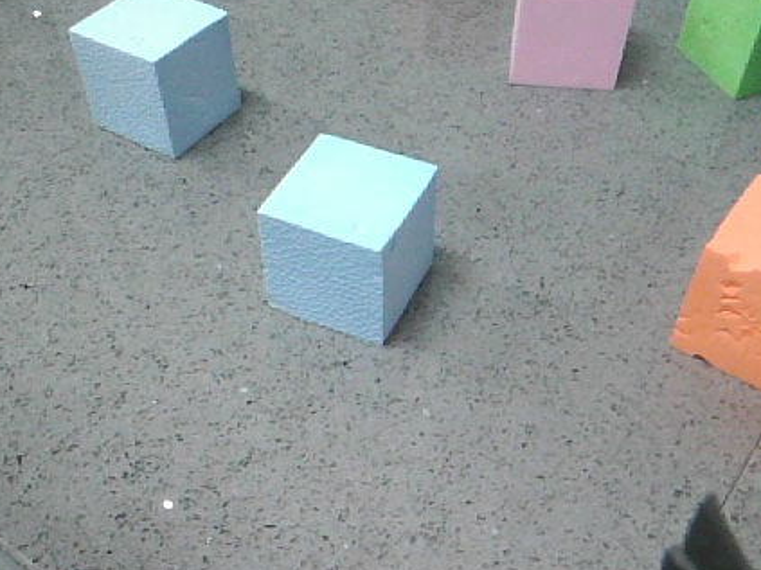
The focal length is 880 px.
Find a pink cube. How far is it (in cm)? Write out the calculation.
Pixel: (572, 18)
Opposite edges: (514, 26), (626, 33)
Span in the image = √((626 − 514)² + (33 − 26)²) = 112 px
True span ≈ 6.2 cm
Depth = focal length × true span / span in the image = 880 × 6.2 / 112 = 48.7 cm
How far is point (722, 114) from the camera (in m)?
0.52
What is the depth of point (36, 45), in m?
0.56
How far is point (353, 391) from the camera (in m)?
0.39
